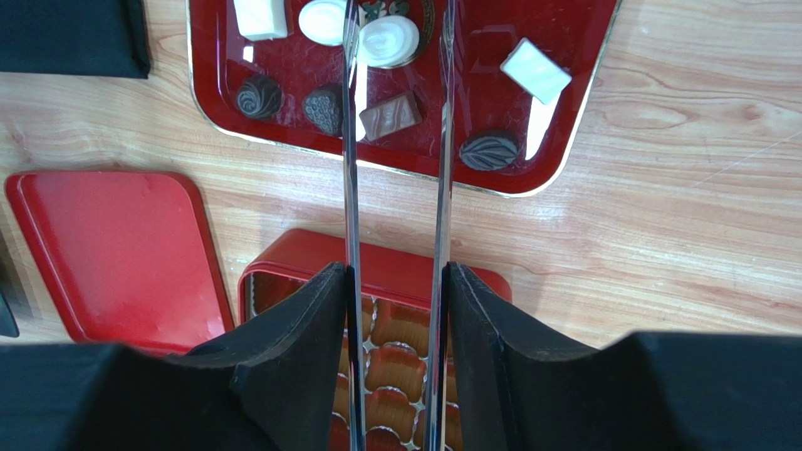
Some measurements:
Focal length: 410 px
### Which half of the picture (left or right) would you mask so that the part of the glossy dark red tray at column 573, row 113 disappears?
right

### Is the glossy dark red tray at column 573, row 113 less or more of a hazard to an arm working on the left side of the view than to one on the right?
less

